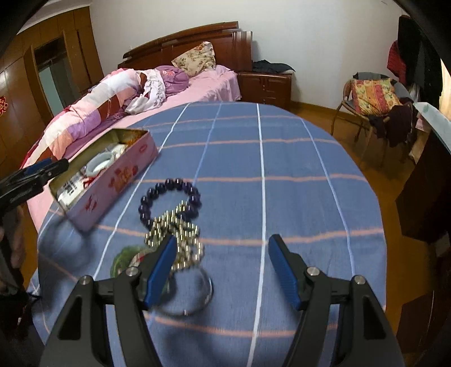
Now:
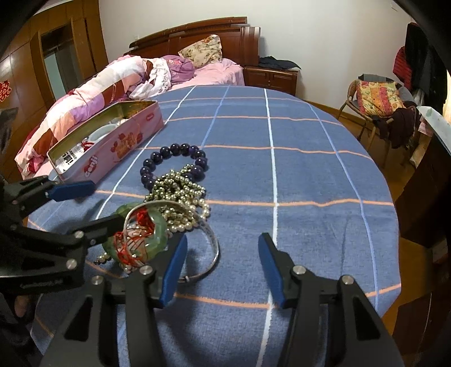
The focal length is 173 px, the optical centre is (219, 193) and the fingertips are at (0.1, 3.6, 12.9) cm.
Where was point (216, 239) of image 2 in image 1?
[209, 279]
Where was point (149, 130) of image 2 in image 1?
[144, 161]
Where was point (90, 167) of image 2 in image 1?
[91, 205]
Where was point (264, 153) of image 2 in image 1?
[255, 185]
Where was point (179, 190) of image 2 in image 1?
[174, 231]
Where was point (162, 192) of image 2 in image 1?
[159, 234]
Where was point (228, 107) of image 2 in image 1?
[220, 131]
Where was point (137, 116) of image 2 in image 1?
[130, 150]
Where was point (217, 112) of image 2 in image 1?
[209, 137]
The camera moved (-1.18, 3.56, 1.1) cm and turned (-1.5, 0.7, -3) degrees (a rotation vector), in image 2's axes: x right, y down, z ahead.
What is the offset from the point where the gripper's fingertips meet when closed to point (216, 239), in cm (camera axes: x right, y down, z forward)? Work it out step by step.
Same point in image 1: (209, 279)
Lens distortion: too large to triangulate
Depth ≈ 13.0 cm
Right of the camera ≈ -0.3 cm
Down from the camera ≈ 3.6 cm
Offset = (right, down, depth) - fingertips = (-0.3, 3.6, 13.0) - (0.1, 3.6, 12.9) = (-0.4, 0.0, 0.1) cm
Would closing now pinch that exact spot? yes
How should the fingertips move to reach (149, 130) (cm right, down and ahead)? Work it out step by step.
Same point in image 1: (144, 161)
Lens distortion: too large to triangulate
Depth ≈ 25.6 cm
Right of the camera ≈ -11.6 cm
Down from the camera ≈ -10.3 cm
Offset = (right, down, depth) - fingertips = (-11.6, -10.3, 25.6) - (0.1, 3.6, 12.9) = (-11.7, -13.9, 12.7) cm
Would closing now pinch that exact spot? no
